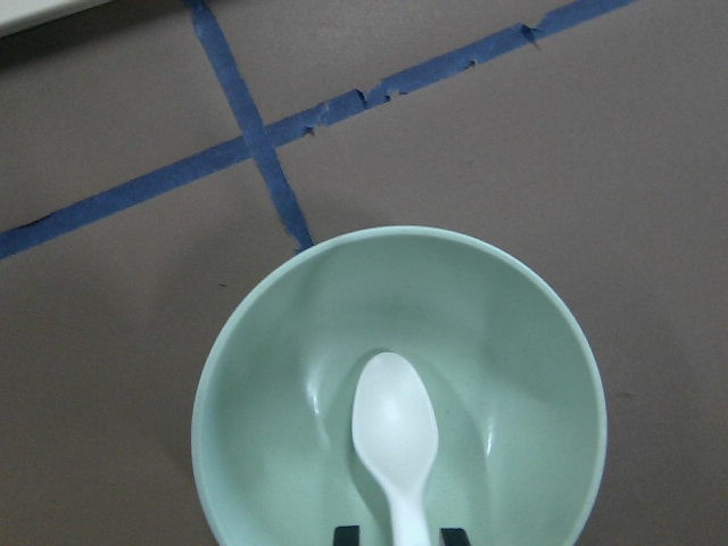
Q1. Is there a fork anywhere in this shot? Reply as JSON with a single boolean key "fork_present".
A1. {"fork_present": false}

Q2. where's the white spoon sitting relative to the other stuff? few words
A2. inside the pale green bowl

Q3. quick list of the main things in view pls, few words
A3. bowl, spoon, blue tape, gripper tips

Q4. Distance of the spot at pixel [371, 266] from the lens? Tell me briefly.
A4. Estimated at 190 millimeters.

